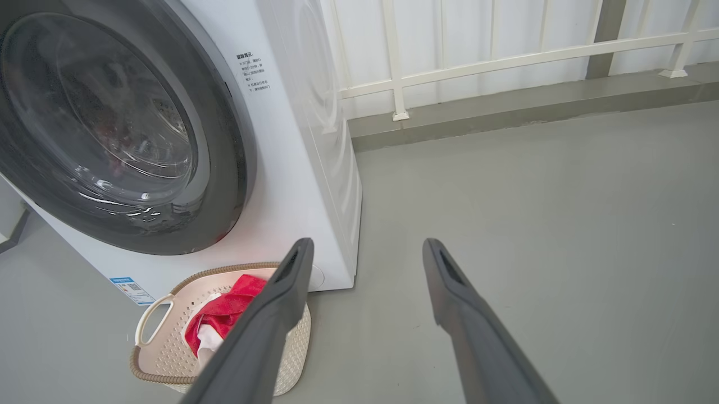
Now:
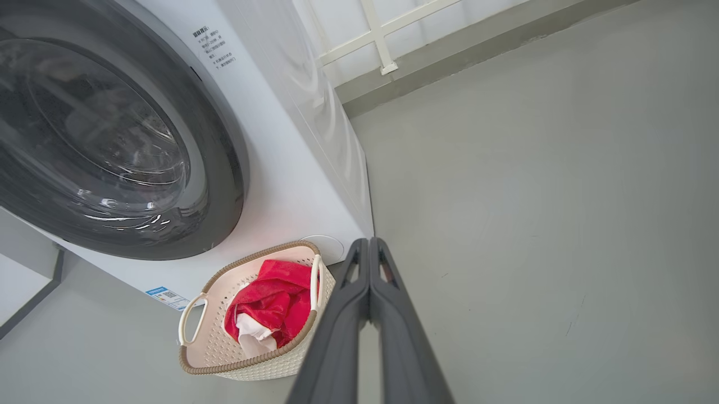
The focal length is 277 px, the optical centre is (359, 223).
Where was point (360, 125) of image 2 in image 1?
[364, 161]
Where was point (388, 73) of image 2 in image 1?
[399, 120]
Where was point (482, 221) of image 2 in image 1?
hidden
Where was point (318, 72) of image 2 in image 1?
[337, 108]
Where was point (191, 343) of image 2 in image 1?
[146, 345]
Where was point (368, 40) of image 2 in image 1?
[388, 87]
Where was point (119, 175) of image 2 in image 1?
[122, 160]
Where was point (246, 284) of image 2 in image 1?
[217, 294]
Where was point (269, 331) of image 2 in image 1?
hidden
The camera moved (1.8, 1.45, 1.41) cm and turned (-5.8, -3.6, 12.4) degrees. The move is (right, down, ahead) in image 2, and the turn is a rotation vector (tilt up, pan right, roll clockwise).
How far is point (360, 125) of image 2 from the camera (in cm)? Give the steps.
Same point in image 1: (364, 161)
Lens distortion: small
With the camera's turn undone = (364, 161) rotated by (5.8, 3.6, -12.4) degrees = (365, 129)
Parallax in x = 365 − 360 = 5 px, too small to triangulate
Depth by eye ≈ 117.6 cm
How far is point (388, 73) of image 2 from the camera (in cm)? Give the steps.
Same point in image 1: (399, 120)
Lens distortion: small
With the camera's turn undone = (399, 120) rotated by (5.8, 3.6, -12.4) degrees = (392, 77)
Parallax in x = 392 − 388 = 4 px, too small to triangulate
Depth by eye ≈ 121.1 cm
